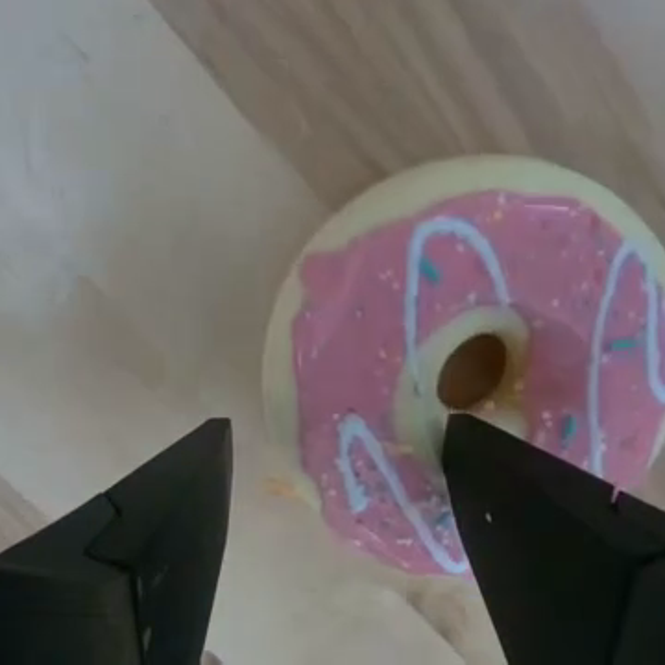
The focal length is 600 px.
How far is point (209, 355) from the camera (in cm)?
12.6
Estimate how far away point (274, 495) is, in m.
0.137
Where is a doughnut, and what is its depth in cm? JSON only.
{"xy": [486, 252], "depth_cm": 10.3}
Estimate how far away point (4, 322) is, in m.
0.118
